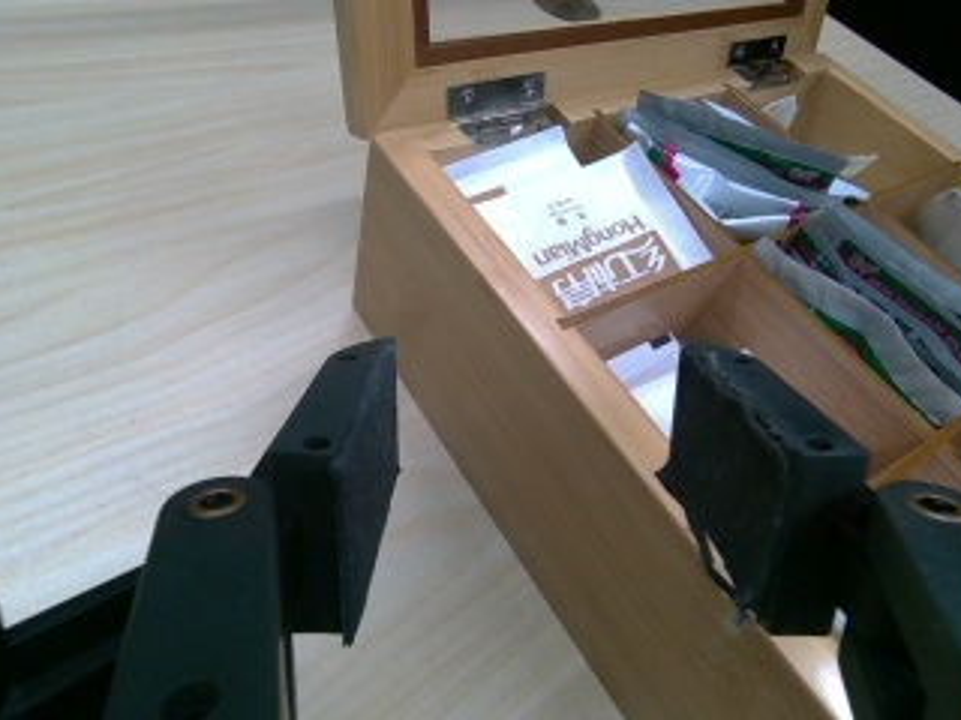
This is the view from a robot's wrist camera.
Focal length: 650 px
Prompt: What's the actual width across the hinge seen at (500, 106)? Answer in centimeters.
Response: roughly 1.9 centimetres

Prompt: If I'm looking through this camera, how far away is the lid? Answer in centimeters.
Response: roughly 18.3 centimetres

